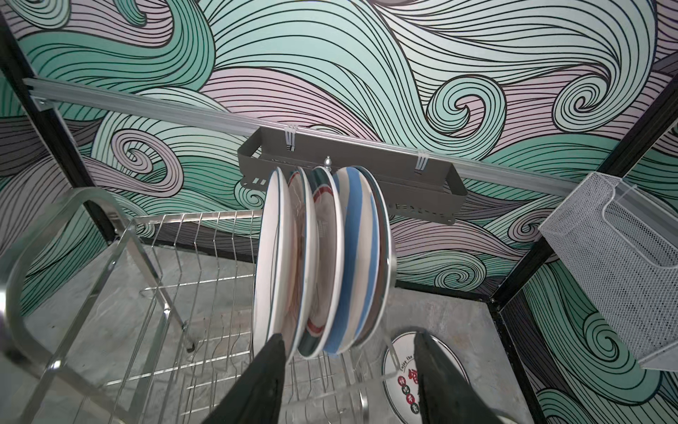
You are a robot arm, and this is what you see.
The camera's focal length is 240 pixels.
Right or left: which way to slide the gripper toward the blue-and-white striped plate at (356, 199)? right
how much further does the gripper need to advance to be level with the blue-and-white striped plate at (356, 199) 7 in
